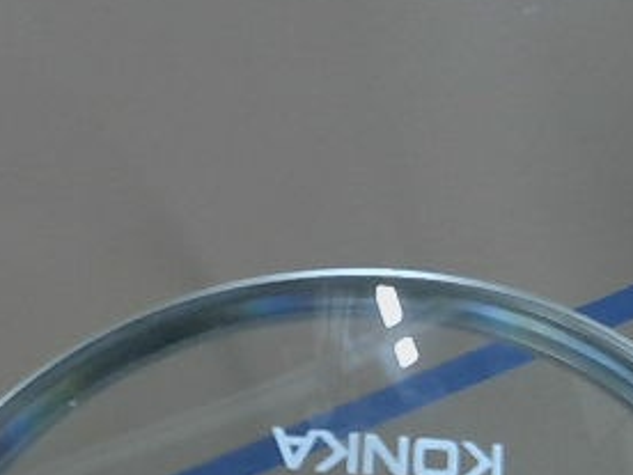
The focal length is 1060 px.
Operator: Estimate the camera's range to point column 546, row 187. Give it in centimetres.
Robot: 32.2 cm.
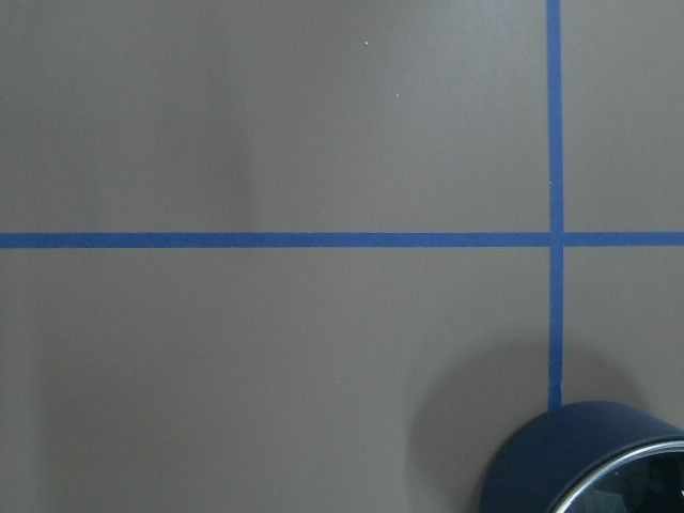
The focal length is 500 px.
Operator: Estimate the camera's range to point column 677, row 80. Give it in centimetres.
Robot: 34.6 cm.
